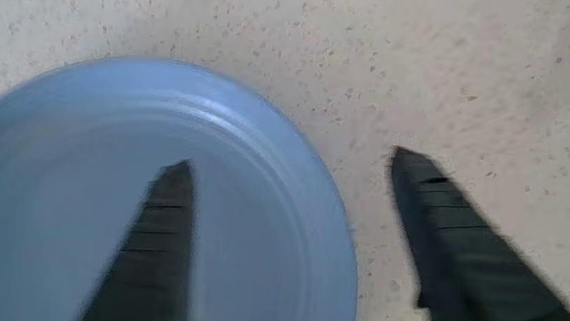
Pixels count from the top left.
- the blue plate at pixel (21, 246) depth (from camera): 207 mm
- camera-to-spot at pixel (36, 138) distance: 212 mm
- direct distance the blue plate at pixel (21, 246)–the spot at pixel (342, 190): 157 mm
- camera-to-spot at pixel (127, 83) distance: 215 mm
- the spot at pixel (62, 251) camera range: 209 mm
